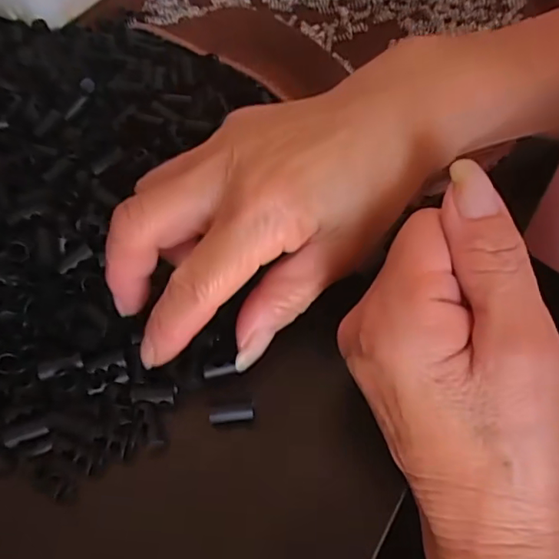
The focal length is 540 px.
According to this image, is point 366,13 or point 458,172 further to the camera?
point 366,13

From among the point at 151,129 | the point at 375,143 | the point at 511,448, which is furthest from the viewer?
the point at 151,129

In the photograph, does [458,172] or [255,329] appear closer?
[458,172]

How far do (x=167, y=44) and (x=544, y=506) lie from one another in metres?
0.312

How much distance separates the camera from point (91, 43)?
341mm

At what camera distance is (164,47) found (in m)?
0.333

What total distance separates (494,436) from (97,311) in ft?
0.546

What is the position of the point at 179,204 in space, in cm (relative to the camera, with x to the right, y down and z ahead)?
(-3.7, -2.8, 20.0)

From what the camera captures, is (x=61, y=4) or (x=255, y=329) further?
(x=61, y=4)

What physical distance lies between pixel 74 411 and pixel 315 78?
0.729ft

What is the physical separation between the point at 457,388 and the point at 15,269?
193 millimetres

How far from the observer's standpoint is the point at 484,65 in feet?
0.708

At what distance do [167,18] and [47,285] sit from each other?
20.3 cm

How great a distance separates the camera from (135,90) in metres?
0.311

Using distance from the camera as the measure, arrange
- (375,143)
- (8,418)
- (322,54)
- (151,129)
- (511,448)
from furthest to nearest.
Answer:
(322,54)
(151,129)
(8,418)
(375,143)
(511,448)

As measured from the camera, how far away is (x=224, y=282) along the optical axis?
19.5 centimetres

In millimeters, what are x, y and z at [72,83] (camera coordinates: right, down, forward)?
(-118, -112, 306)

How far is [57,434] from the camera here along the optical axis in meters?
0.218

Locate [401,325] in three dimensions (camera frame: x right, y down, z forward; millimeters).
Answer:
(37, 14, 162)

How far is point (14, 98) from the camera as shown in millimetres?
292

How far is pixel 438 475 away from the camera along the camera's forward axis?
0.168 metres

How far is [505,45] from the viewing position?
226 mm
